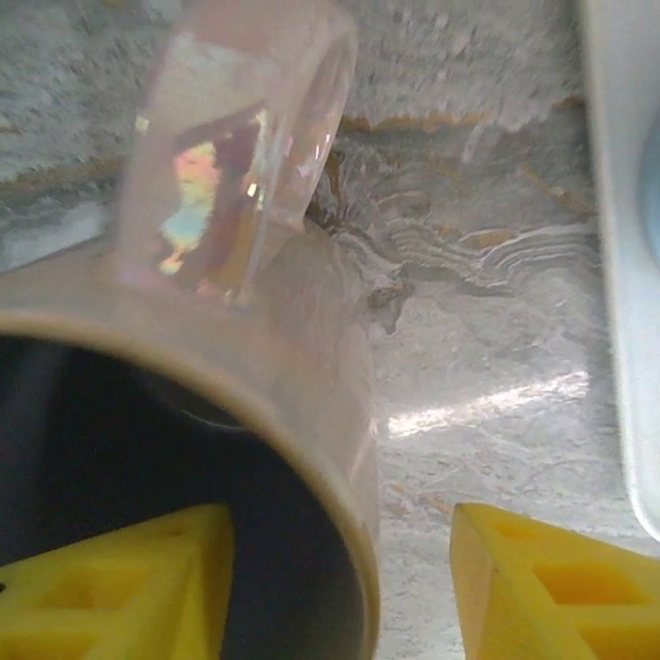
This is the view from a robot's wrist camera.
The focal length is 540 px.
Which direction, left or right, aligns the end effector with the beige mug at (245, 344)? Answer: left
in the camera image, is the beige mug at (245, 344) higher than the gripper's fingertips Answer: yes
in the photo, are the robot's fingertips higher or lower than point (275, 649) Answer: higher
